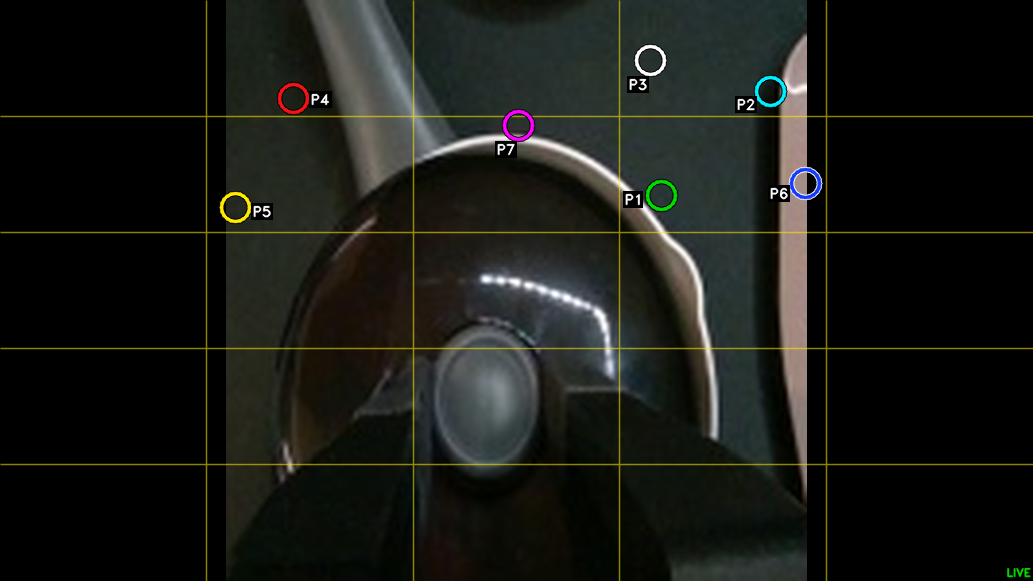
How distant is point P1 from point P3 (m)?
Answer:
0.037
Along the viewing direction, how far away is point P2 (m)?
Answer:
0.215
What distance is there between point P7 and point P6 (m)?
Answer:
0.094
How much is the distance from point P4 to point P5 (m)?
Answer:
0.038
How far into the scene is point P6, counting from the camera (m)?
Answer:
0.200
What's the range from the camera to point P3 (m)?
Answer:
0.220
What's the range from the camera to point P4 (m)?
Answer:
0.226
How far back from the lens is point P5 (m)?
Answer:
0.221
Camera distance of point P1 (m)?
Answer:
0.212
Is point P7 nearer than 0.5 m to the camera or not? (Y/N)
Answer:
Y
